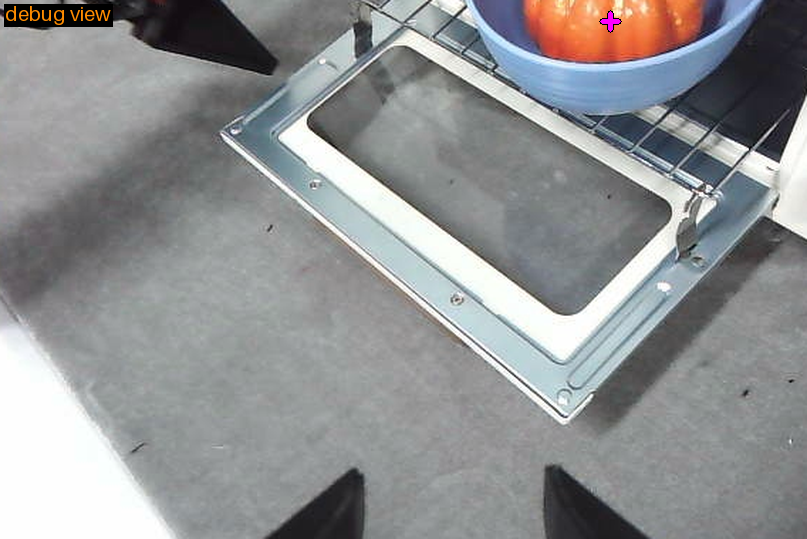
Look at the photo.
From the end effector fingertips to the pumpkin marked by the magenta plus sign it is 239 mm.
